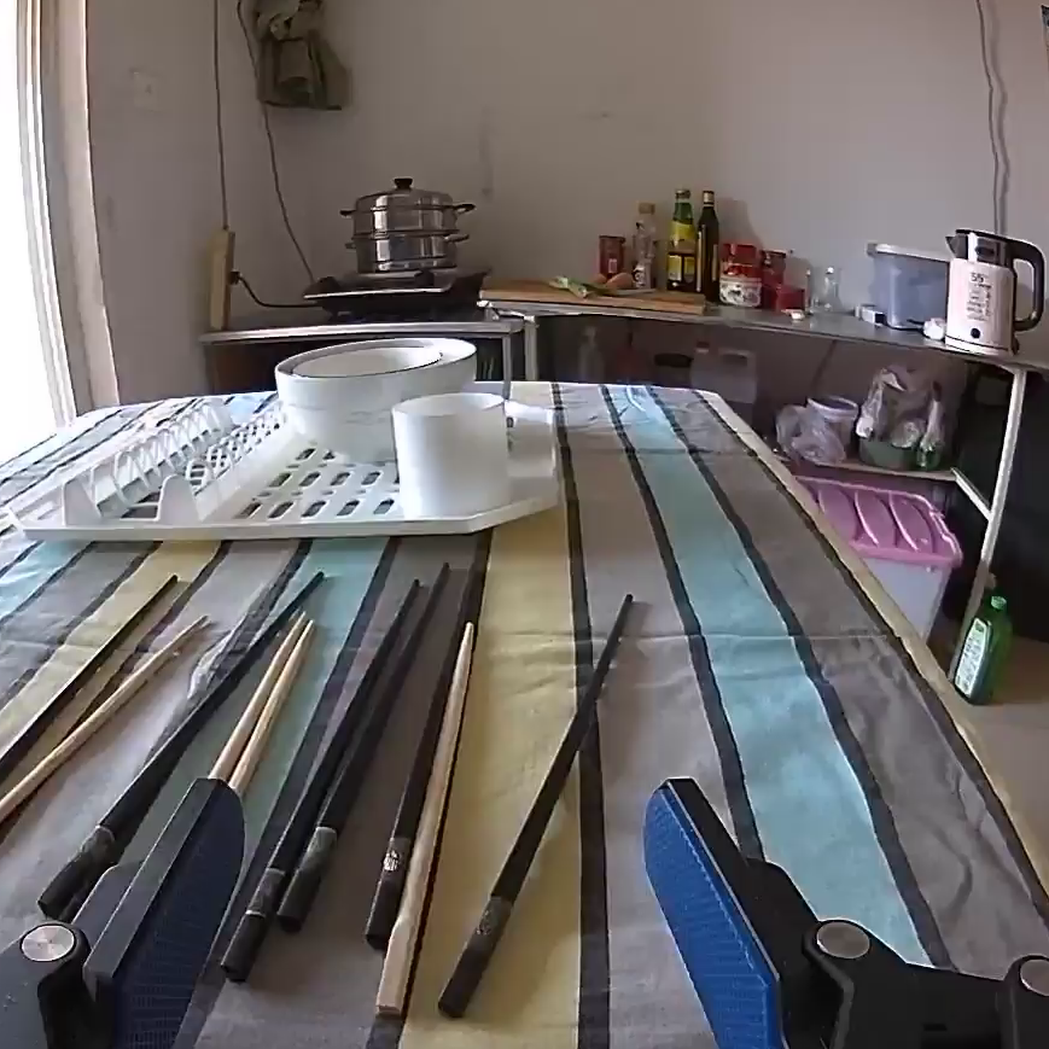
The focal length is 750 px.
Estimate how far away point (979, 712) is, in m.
1.28
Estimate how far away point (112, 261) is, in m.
1.27
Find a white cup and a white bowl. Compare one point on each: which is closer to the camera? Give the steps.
White cup: pixel (453, 440), depth ≈ 41.4 cm
White bowl: pixel (338, 391), depth ≈ 49.8 cm
Compare the depths: 41.4 < 49.8
Closer to the camera: white cup
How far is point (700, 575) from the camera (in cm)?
37.9
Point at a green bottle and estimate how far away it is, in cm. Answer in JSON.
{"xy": [983, 652], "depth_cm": 125.2}
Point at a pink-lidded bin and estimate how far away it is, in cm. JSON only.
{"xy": [902, 538], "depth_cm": 129.6}
